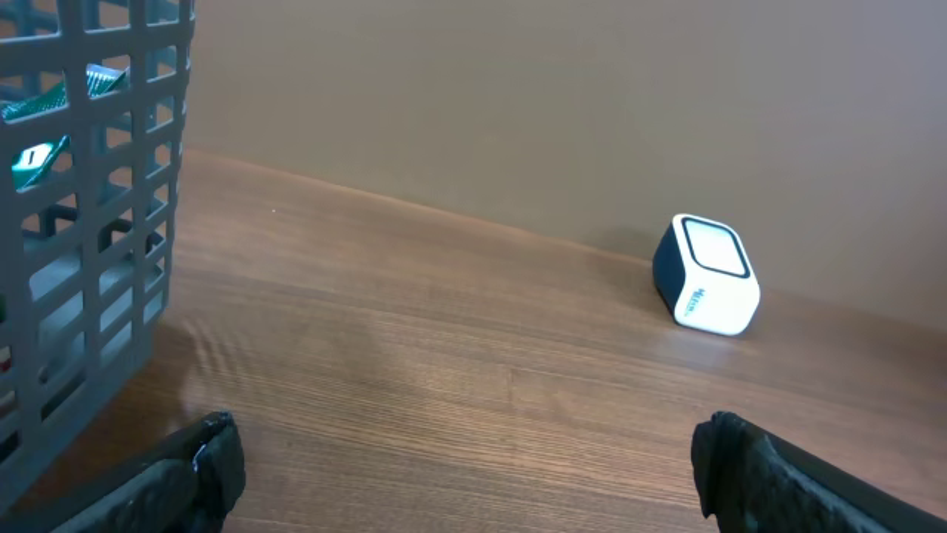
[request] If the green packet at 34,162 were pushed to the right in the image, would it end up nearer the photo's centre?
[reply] yes
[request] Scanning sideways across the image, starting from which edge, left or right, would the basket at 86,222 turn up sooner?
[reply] left
